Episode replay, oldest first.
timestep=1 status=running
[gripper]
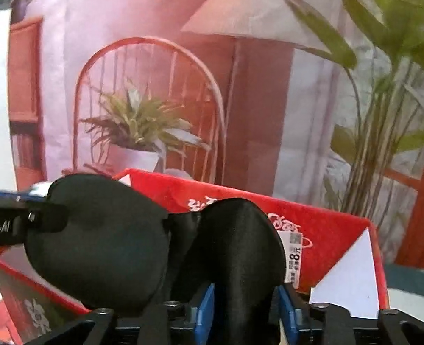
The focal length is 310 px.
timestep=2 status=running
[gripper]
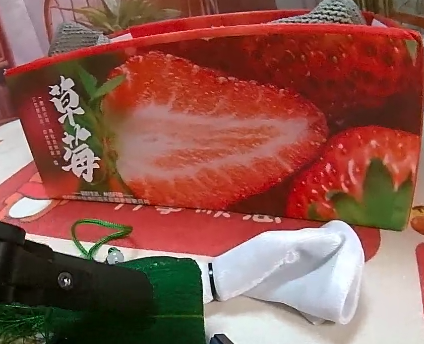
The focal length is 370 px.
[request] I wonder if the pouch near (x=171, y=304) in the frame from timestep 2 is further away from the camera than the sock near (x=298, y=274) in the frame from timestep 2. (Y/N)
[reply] N
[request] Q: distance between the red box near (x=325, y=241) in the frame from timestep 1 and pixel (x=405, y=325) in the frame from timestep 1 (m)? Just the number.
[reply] 0.285
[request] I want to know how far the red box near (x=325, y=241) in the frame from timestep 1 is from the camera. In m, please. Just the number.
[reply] 0.341
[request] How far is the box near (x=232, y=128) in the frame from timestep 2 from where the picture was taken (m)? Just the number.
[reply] 0.248
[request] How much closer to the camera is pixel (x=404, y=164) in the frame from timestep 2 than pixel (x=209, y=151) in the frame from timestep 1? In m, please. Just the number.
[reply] 0.456
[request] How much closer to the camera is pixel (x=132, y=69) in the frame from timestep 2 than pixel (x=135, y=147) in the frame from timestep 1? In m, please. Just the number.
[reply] 0.492
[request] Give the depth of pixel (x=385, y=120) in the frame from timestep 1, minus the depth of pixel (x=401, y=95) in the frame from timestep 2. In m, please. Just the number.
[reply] 0.317
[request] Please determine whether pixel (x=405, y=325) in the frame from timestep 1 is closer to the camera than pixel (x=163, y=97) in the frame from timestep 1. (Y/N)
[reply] Y
